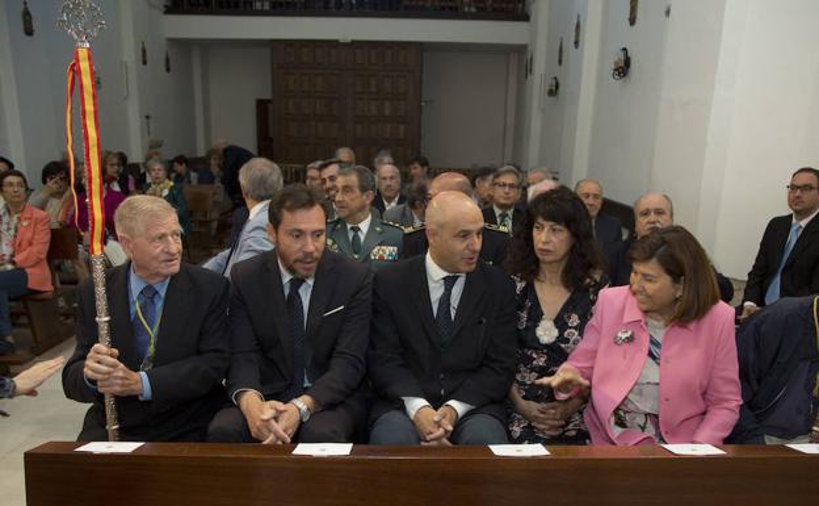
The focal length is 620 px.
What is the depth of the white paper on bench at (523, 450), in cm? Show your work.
Opposite edges: (490, 450), (548, 450)
Real size: about 14.9 cm
Apparent size = 548 - 490 = 58 px
Distance from the camera = focal length * real size / apparent size = 620 * 14.9 / 58 = 159.3 cm
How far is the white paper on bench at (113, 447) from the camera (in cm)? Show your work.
Opposite edges: (76, 447), (140, 447)
Real size: about 16.3 cm
Apparent size = 140 - 76 = 64 px
Distance from the camera = focal length * real size / apparent size = 620 * 16.3 / 64 = 157.9 cm
